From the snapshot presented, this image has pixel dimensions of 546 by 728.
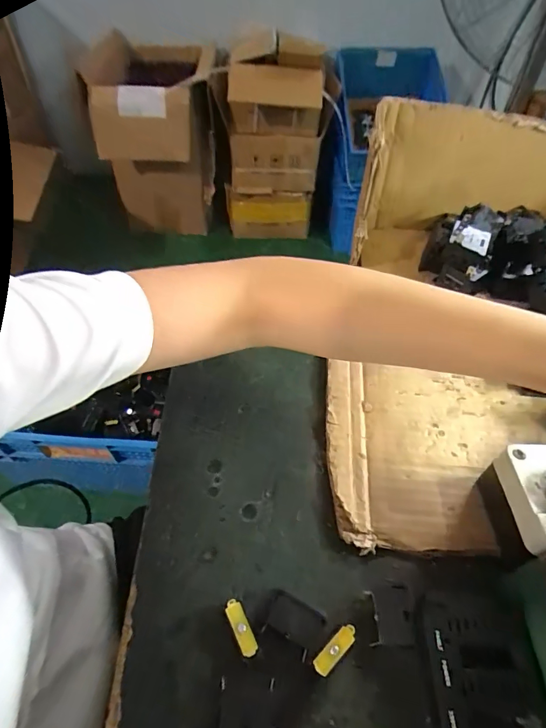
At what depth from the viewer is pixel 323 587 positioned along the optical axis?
0.905 feet

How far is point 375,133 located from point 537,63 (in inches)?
50.35

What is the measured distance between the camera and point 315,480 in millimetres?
327

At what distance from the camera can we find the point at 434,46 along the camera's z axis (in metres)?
1.212

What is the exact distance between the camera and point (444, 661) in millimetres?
236

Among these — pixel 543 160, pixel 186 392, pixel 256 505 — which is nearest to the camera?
pixel 256 505

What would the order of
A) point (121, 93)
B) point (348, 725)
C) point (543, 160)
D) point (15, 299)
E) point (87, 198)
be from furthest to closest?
point (87, 198), point (121, 93), point (543, 160), point (348, 725), point (15, 299)

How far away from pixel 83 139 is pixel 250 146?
0.484 meters

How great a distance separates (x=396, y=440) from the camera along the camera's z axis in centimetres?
34.4

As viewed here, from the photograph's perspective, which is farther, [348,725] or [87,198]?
[87,198]

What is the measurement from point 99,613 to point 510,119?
0.604 meters

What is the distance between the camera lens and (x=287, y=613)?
0.262 metres

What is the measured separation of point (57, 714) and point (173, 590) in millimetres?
149

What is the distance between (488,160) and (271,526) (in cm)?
45.3

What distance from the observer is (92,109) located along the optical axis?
115.5 centimetres

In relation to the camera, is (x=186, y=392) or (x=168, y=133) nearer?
(x=186, y=392)

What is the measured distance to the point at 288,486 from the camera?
1.059 ft

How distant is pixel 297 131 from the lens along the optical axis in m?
1.256

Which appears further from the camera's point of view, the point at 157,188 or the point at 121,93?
the point at 157,188

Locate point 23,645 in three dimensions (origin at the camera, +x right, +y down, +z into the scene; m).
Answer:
(-0.134, 0.152, 0.228)

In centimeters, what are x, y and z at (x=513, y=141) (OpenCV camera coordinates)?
(25.4, -23.4, 44.6)

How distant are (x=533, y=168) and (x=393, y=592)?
46.7cm

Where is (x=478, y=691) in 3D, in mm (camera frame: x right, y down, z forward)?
(110, 176, 227)
